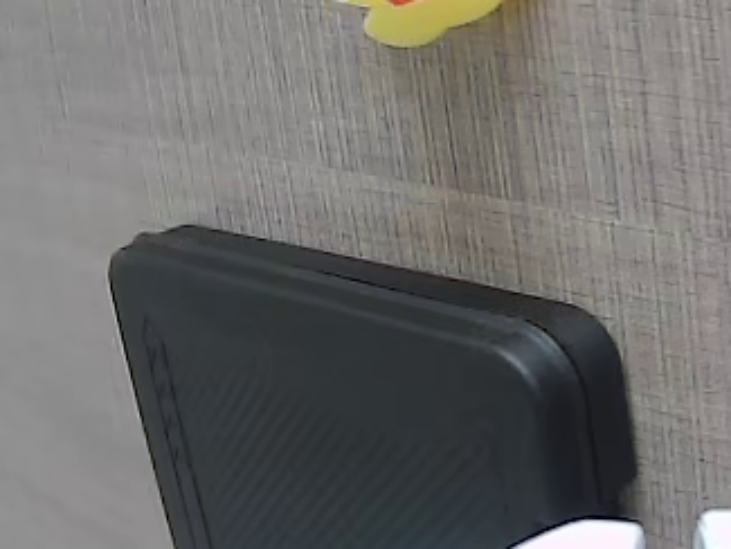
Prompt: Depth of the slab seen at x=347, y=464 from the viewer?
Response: 0.194 m

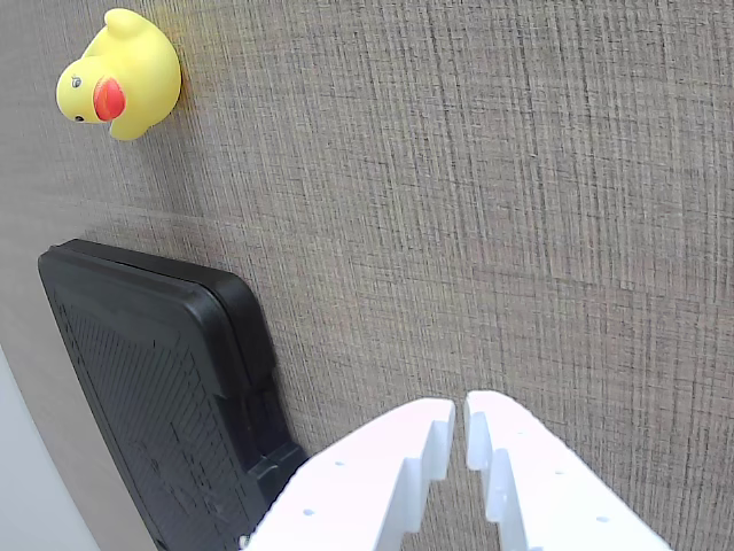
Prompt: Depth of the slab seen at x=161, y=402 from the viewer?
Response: 0.169 m

